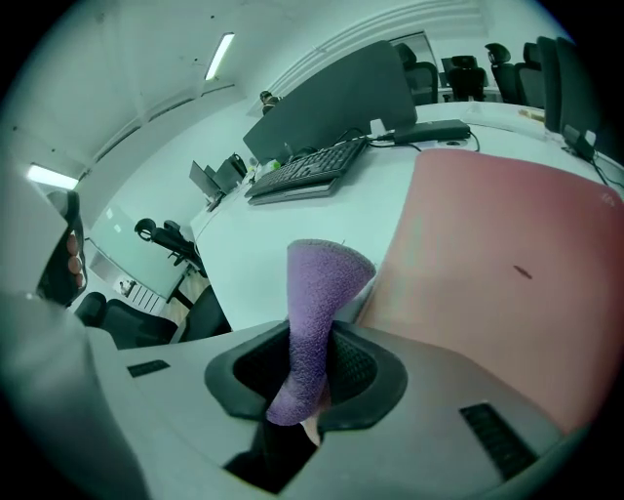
Query: As seen in the photo, which lies farther from the camera: pixel (342, 110) or pixel (318, 356)?
Result: pixel (342, 110)
Query: What's the camera's distance to the purple cloth @ (322, 294)?
Result: 8.3 cm
Query: Is pixel (354, 268) farther from the camera than pixel (212, 128), or is it the other way around?
Result: pixel (212, 128)
Query: Is it pixel (340, 270) or pixel (228, 312) that's farther from the camera?
Result: pixel (228, 312)
Query: Any idea how far the purple cloth @ (322, 294) is from pixel (318, 356)?
Result: 3.9 cm
